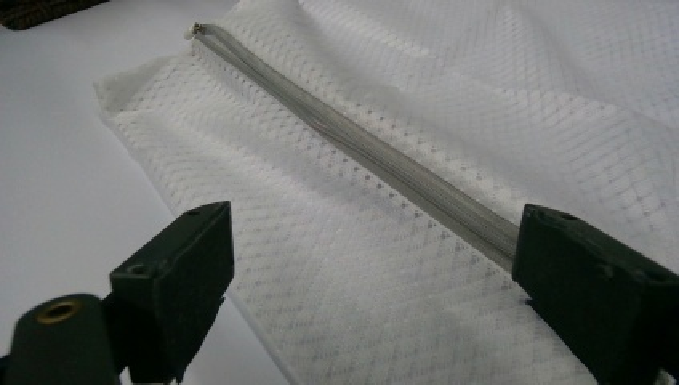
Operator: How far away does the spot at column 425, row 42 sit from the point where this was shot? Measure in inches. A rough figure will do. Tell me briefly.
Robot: About 9 inches.
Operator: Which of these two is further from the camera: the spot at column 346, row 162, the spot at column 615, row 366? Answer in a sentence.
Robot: That's the spot at column 346, row 162.
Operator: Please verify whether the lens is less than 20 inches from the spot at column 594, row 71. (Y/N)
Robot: Y
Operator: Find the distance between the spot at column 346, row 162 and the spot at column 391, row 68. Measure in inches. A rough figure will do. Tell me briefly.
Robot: approx 3 inches
